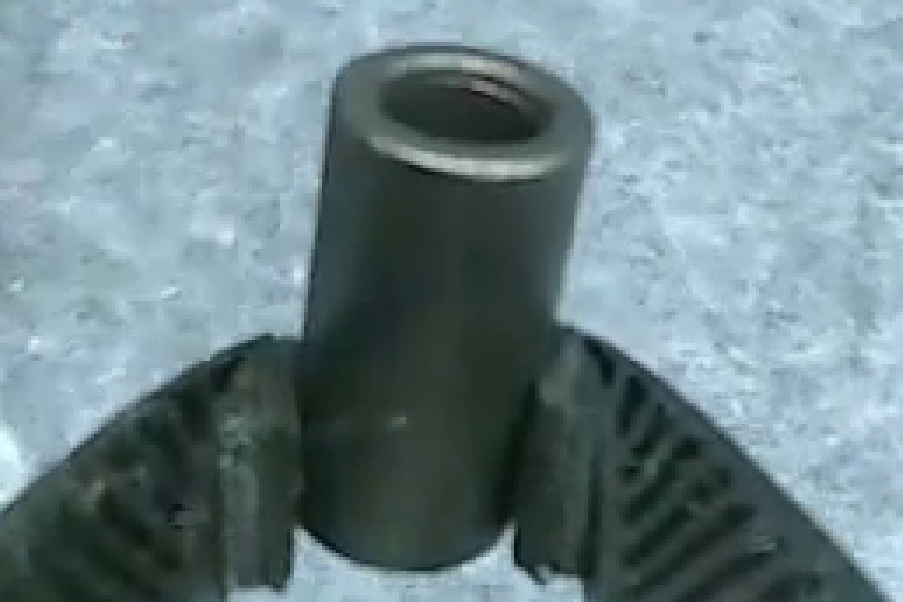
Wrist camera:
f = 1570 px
- the sleeve near (446, 222) width, estimated: 0.018 m
- lens-to-sleeve near (446, 222) distance: 0.106 m
